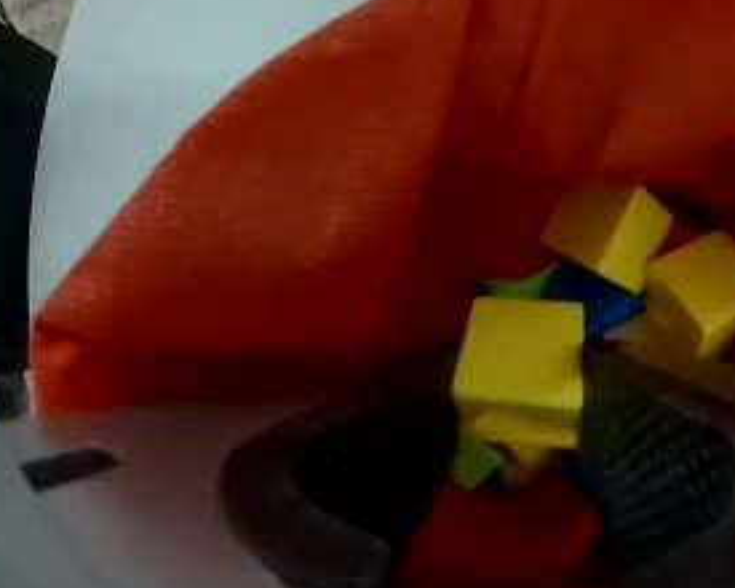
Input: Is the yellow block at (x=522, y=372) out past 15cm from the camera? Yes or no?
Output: No.
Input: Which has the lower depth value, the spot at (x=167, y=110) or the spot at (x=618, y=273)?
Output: Closer: the spot at (x=618, y=273)
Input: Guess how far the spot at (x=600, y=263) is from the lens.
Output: Its depth is about 10.6cm.
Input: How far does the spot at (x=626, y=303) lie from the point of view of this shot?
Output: 11.6cm, roughly.
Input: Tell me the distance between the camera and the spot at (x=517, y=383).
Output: The camera is 10.7cm from the spot at (x=517, y=383).
